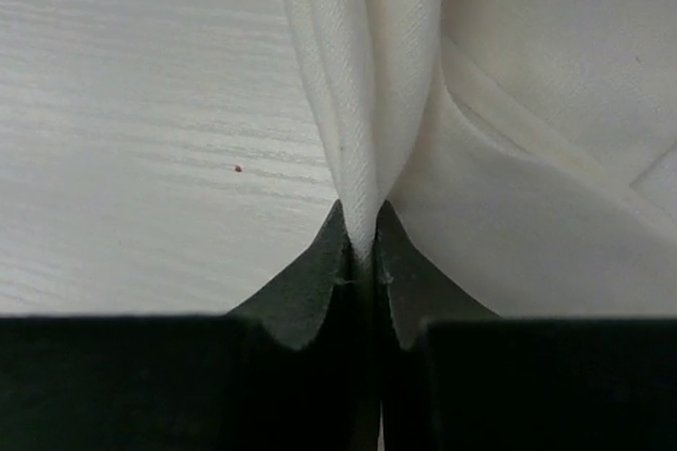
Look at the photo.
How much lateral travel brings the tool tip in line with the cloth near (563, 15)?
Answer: 52 mm to the right
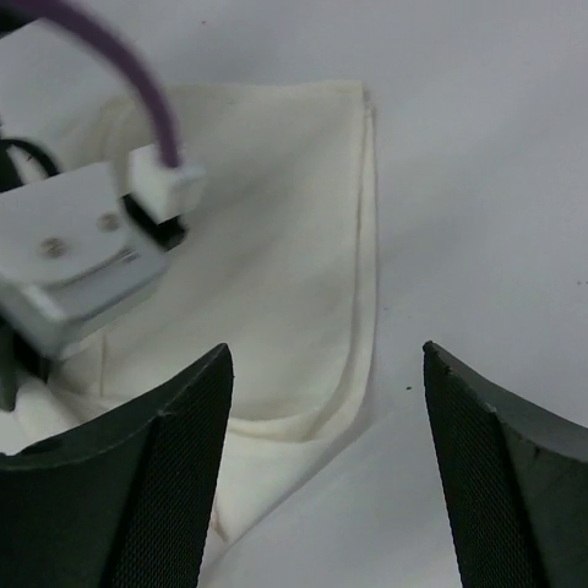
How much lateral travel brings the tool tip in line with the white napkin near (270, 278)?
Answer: 33 mm to the left
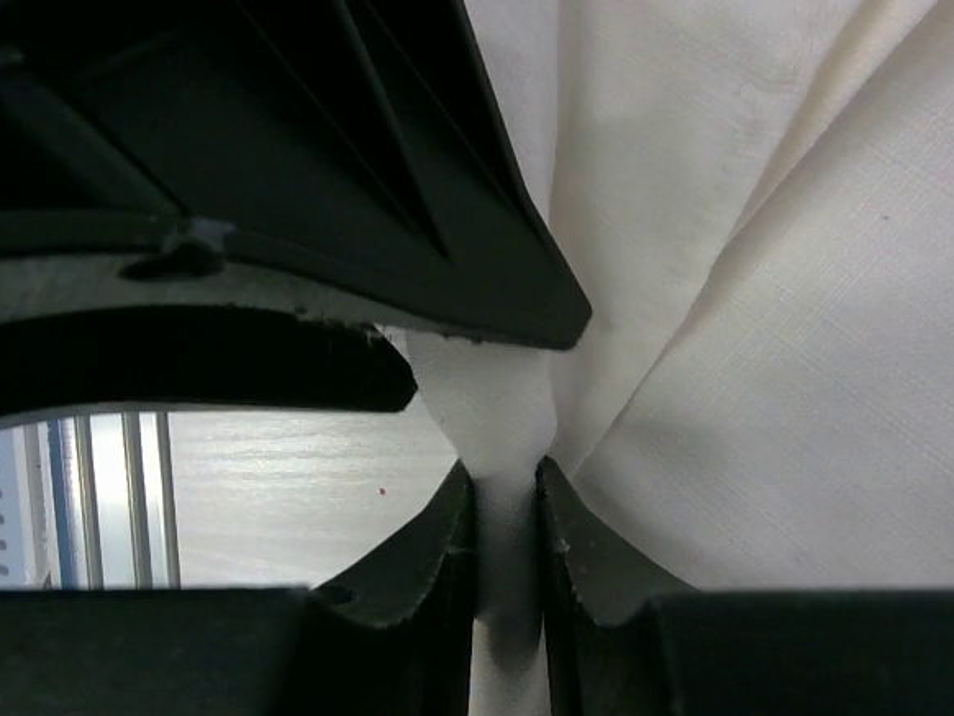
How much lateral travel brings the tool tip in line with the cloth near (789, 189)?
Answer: 56 mm to the right
